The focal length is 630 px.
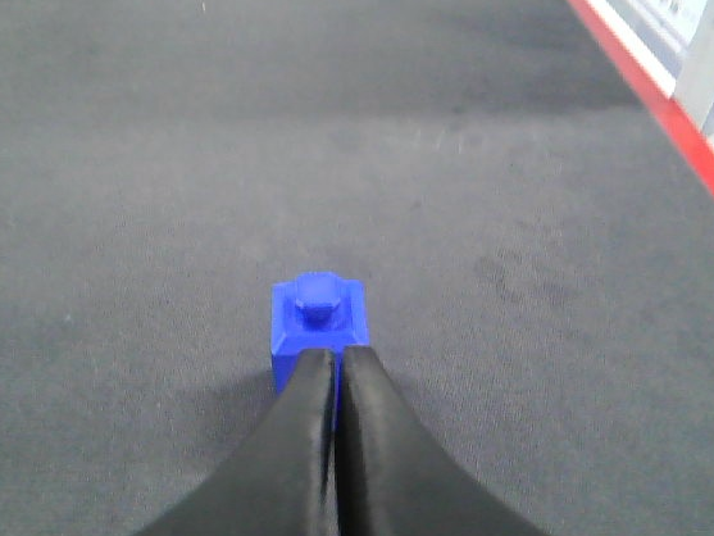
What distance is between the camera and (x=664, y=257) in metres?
0.455

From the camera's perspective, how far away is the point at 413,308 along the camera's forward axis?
1.356ft

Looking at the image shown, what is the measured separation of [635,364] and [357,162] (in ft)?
0.863

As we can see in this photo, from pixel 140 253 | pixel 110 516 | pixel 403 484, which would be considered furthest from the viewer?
pixel 140 253

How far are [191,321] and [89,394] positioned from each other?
2.84 inches

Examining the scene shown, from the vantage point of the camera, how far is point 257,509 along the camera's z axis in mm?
69

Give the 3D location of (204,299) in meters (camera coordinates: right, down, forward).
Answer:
(-0.099, 0.020, 0.413)

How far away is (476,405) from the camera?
0.362 m

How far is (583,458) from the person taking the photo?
1.120 ft

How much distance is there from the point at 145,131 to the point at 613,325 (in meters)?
0.410

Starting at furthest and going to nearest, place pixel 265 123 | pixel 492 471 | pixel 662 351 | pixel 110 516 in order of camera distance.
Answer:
1. pixel 265 123
2. pixel 662 351
3. pixel 492 471
4. pixel 110 516

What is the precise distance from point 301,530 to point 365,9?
30.78 inches

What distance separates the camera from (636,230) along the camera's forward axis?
47.5 centimetres

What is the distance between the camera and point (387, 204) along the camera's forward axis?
0.491m

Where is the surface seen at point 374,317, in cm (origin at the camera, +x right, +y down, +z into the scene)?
(1.1, 3.1, 40.6)

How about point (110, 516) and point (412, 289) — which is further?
point (412, 289)

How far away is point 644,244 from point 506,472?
0.722 feet

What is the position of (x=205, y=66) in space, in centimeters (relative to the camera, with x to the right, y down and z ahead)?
(-15.7, -21.0, 64.9)

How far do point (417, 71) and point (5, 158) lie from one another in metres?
0.396

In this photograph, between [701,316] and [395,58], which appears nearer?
[701,316]

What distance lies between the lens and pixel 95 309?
40.4 centimetres

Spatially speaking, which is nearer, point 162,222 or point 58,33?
point 162,222

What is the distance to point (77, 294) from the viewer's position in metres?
0.413
